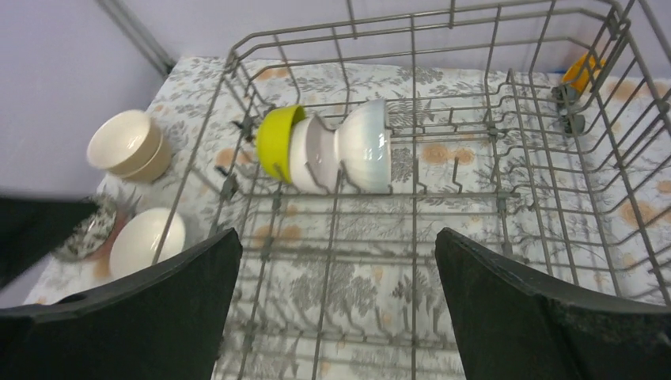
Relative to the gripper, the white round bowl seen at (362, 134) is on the right.
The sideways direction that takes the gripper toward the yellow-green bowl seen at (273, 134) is left.
